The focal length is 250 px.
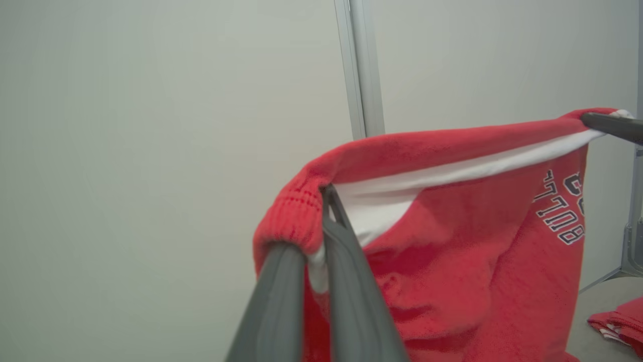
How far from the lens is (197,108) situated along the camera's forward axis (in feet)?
1.231

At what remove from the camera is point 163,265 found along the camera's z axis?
0.391m

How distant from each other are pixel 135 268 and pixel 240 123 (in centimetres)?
28.1

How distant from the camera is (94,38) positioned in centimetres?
32.4

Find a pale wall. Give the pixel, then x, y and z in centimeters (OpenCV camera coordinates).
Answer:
(150, 126), at (-25.2, -7.1, 36.0)

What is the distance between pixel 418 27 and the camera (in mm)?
460

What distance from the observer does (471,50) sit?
1.634 feet

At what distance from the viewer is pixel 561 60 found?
57.4 cm

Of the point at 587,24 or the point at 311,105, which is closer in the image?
the point at 311,105

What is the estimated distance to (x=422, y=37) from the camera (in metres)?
0.465

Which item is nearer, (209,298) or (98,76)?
(98,76)

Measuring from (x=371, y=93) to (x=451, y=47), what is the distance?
0.200m

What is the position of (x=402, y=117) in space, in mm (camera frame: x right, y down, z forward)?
(157, -109, 477)

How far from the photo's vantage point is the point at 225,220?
40.9 cm

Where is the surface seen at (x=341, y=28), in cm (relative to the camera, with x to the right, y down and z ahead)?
(3.6, -25.0, 42.2)

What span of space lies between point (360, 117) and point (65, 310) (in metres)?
0.571

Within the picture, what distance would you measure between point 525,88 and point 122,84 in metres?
0.787

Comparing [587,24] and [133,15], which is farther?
[587,24]
